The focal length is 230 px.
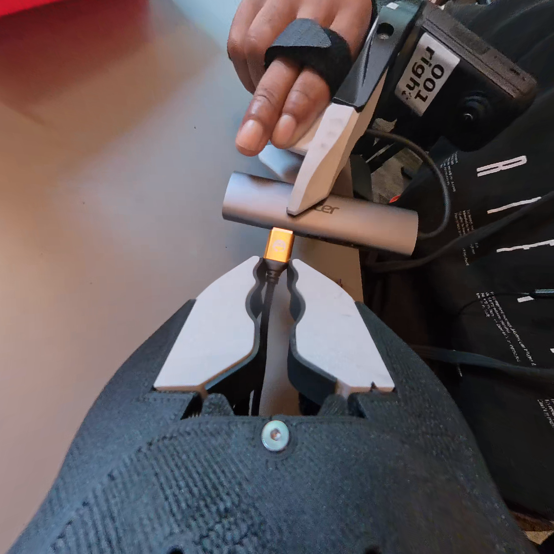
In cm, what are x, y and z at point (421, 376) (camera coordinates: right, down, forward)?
(4.1, 2.8, 6.6)

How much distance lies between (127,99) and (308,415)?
0.880 ft

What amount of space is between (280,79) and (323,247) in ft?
0.490

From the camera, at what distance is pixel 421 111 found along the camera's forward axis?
7.00 inches

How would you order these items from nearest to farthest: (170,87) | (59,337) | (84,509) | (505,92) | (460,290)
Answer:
(84,509)
(59,337)
(505,92)
(170,87)
(460,290)

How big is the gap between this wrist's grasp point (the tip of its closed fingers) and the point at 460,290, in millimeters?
188

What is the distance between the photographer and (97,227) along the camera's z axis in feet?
0.447

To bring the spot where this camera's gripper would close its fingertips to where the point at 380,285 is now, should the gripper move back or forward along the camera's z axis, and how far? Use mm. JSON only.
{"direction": "forward", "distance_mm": 119}

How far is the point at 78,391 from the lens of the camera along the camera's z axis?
114 millimetres

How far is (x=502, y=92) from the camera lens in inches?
5.48

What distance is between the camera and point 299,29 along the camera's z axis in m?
0.116

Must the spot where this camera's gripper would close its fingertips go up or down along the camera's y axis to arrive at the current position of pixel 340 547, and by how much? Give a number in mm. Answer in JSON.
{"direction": "down", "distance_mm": 52}

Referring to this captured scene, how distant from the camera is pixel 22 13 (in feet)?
0.470

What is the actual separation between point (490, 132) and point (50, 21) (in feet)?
0.978

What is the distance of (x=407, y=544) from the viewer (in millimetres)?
37

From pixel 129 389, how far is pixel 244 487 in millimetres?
40

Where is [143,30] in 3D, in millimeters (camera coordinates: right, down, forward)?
(-109, -200, 189)

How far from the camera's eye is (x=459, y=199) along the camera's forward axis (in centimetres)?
23.9

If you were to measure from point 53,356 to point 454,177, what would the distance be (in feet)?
1.177

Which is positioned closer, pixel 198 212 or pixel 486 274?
pixel 198 212

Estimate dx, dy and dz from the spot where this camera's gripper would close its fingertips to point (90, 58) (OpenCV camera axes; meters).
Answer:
(-0.128, -0.141, 0.015)

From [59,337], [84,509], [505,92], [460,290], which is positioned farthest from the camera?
[460,290]

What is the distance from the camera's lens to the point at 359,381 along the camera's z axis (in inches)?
2.56

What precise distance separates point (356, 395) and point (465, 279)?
22.1 cm

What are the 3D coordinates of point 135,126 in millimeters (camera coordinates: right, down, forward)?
(-101, -107, 165)

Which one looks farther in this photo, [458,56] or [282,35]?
[458,56]

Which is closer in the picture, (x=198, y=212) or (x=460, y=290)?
(x=198, y=212)
